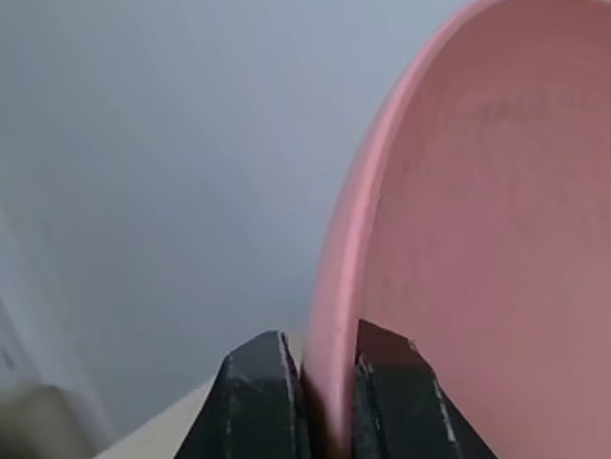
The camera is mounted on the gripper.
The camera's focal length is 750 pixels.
I'd like to know how much farther the spot at pixel <444, 48> is than the spot at pixel <272, 382> from where the camera is. I need it in m. Approx. 0.044 metres.
Let me know the depth of the pink plate located at <573, 317>. I need it in m. Approx. 0.155 metres.
What's the distance to the spot at pixel <393, 446> from the camera position (m)? Approx. 0.066 metres.
From where this photo was taken, how far away is the spot at pixel <608, 164> (m)? Approx. 0.175 metres.
